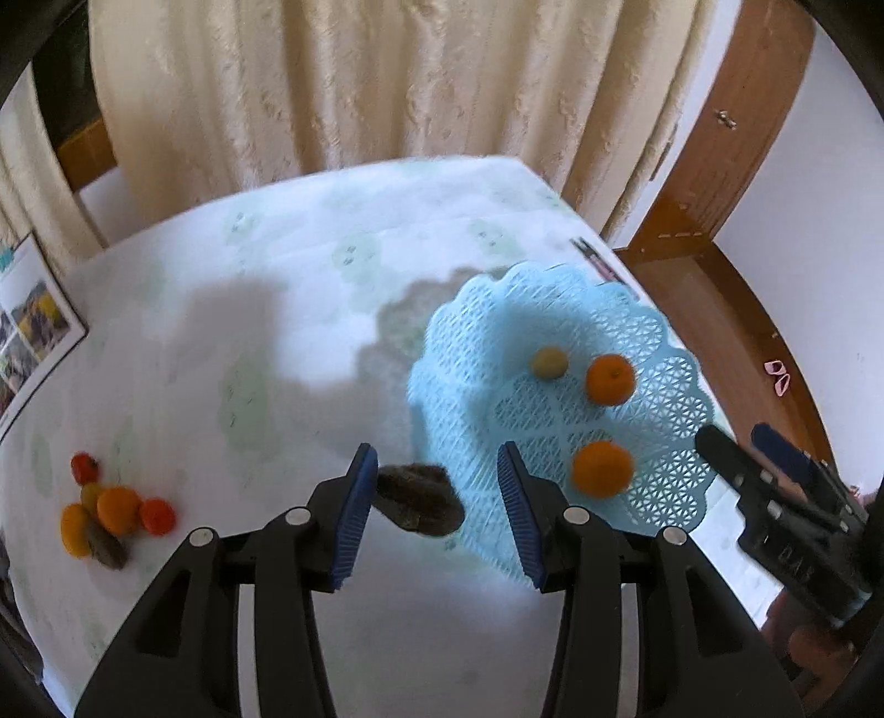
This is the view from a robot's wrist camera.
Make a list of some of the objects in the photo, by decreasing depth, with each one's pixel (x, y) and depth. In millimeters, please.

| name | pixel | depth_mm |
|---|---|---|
| small yellow-green fruit | [550, 363] | 232 |
| light blue plastic basket | [472, 390] | 226 |
| orange fruit | [611, 378] | 217 |
| orange fruit | [601, 469] | 186 |

